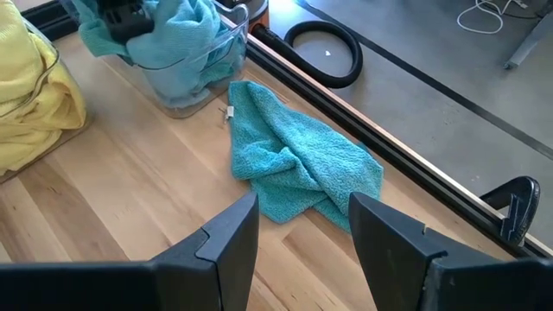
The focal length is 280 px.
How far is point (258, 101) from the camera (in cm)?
41.8
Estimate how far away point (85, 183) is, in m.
0.353
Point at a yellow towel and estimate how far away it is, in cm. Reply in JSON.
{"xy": [33, 122], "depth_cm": 34.1}
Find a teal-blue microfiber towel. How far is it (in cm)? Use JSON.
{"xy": [304, 167], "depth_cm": 35.3}
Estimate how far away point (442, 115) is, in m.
1.585
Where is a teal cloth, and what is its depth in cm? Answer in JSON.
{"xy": [188, 33], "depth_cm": 33.7}
